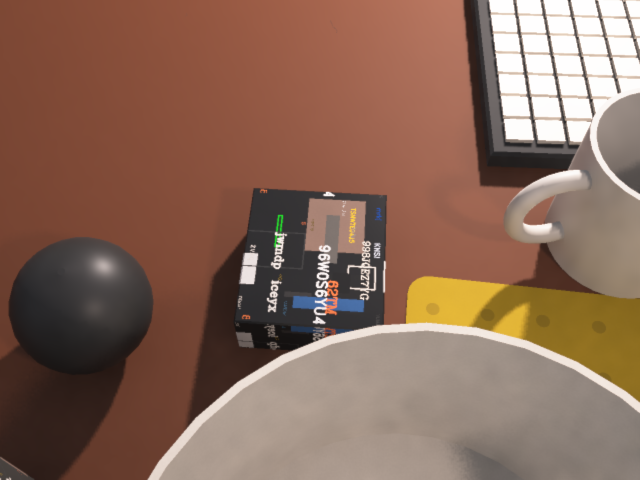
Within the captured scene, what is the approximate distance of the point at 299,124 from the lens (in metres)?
0.442

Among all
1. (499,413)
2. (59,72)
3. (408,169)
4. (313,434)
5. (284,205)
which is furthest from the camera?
(59,72)

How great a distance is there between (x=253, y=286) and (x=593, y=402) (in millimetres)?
169

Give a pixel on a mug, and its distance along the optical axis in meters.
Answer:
[597, 207], 0.334 meters

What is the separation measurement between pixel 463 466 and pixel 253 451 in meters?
0.106

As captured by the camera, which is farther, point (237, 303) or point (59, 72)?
point (59, 72)

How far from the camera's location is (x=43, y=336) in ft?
1.003

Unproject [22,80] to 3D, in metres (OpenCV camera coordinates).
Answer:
(-0.201, -0.108, 0.464)

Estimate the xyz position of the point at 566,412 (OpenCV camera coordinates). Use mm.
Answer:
(91, 64, 254)

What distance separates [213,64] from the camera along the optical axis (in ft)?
1.547

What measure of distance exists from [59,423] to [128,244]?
0.346 feet

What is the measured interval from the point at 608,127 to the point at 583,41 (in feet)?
0.399

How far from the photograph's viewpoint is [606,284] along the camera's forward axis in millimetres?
368

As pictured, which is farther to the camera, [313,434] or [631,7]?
[631,7]

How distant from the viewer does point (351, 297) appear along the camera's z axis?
340 millimetres

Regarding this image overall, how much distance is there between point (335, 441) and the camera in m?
0.328

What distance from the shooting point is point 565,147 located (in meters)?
0.414

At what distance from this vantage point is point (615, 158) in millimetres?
392
